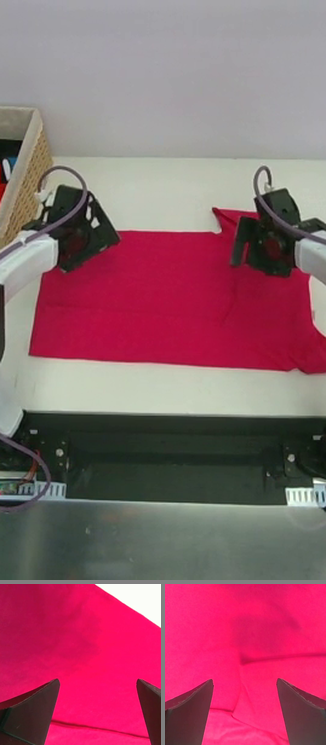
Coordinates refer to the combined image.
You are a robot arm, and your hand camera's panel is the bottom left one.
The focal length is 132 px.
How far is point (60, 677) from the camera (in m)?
0.204
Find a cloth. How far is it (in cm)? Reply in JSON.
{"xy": [74, 644], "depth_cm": 19.7}
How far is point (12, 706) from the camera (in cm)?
7.4
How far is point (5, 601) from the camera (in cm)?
15.4
